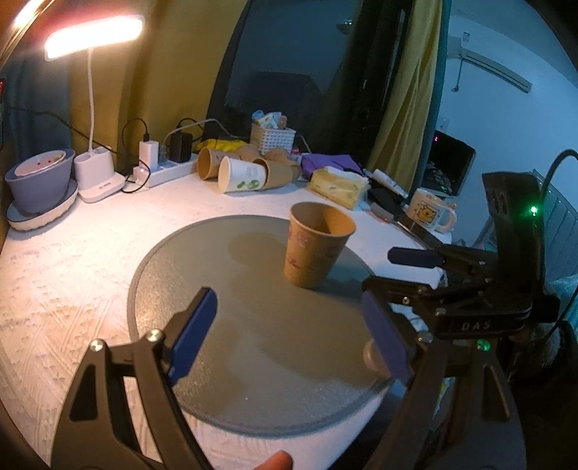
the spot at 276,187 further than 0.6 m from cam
no
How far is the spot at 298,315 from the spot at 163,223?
0.235 m
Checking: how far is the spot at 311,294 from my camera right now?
0.249 m
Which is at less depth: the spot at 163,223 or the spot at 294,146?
the spot at 163,223
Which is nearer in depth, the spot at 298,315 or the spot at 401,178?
the spot at 298,315
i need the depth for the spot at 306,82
0.793 m
